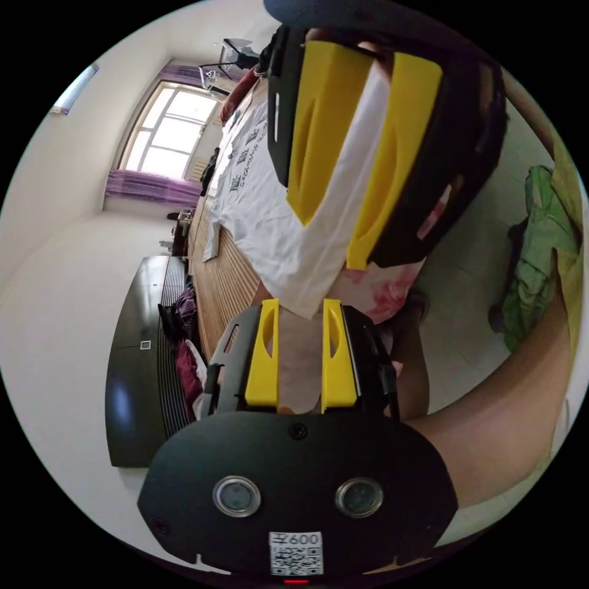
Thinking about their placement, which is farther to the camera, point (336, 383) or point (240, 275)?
point (240, 275)

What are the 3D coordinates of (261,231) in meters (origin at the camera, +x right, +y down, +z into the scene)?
(-0.080, -0.149, 0.351)

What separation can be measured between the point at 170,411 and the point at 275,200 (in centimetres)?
140.3

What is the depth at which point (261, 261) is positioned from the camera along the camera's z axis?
318 mm

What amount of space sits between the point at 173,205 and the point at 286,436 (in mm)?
5720

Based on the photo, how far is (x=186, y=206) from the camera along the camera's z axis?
392.2cm

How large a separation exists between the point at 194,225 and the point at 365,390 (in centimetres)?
225.6

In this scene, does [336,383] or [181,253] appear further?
[181,253]

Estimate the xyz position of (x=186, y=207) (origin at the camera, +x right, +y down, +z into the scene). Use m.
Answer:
(-3.176, -2.660, 3.945)

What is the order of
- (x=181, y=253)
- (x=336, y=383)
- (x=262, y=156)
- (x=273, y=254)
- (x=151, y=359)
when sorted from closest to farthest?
(x=336, y=383)
(x=273, y=254)
(x=262, y=156)
(x=151, y=359)
(x=181, y=253)

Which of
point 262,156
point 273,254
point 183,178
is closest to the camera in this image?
point 273,254

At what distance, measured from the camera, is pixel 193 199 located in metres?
3.946

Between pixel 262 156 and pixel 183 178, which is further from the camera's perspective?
pixel 183 178

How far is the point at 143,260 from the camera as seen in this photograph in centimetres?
216.4

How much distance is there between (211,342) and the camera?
661mm

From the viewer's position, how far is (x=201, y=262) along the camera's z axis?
978mm

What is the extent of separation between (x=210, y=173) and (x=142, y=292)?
1612 millimetres

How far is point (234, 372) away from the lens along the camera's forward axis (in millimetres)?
73

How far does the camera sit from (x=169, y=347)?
1.272m

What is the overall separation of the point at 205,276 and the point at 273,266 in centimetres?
71.1

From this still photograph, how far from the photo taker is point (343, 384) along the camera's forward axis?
69 mm

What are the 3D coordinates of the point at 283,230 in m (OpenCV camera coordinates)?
(-0.026, -0.122, 0.289)

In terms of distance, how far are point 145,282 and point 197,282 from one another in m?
1.603
